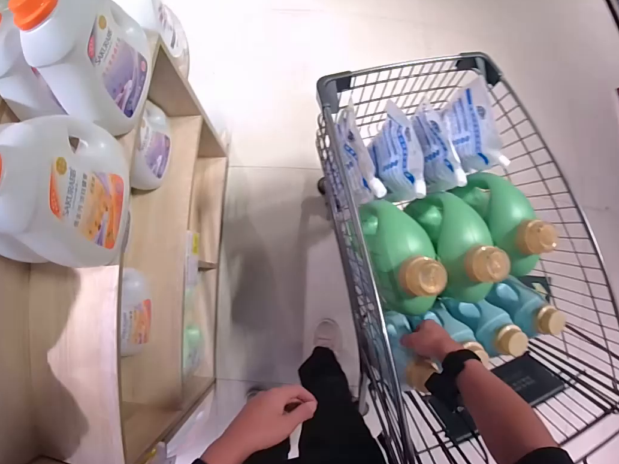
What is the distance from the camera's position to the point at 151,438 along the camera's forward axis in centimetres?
65.2

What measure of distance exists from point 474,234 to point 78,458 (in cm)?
81.7

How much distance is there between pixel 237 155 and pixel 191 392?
864mm

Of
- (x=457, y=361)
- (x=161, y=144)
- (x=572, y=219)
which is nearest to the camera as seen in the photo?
(x=457, y=361)

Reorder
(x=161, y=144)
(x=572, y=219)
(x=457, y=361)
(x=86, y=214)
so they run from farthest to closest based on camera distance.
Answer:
1. (x=161, y=144)
2. (x=572, y=219)
3. (x=457, y=361)
4. (x=86, y=214)

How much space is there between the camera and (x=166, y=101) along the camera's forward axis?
0.839m

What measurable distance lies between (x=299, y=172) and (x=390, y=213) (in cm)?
80.8

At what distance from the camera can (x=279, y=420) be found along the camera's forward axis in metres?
0.398

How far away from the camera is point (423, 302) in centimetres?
57.7

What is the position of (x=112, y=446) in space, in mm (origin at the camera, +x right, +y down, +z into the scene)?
(-333, 345, 471)

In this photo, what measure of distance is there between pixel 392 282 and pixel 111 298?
45.3 centimetres

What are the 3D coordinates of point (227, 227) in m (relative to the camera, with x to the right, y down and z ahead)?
(-0.301, -0.019, 1.342)

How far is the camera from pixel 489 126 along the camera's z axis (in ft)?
2.057

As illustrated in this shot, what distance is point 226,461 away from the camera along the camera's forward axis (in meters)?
0.345

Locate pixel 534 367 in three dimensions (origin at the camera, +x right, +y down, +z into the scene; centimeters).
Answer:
(48.3, 27.2, 63.9)

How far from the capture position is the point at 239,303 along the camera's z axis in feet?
4.319

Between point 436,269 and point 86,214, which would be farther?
point 436,269

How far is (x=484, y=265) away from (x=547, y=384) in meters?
0.316

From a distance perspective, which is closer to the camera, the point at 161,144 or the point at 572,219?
the point at 572,219

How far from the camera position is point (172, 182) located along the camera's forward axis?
91.3 centimetres

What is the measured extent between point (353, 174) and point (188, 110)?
1.589 ft

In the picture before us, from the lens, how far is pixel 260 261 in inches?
52.23

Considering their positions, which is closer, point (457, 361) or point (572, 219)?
point (457, 361)
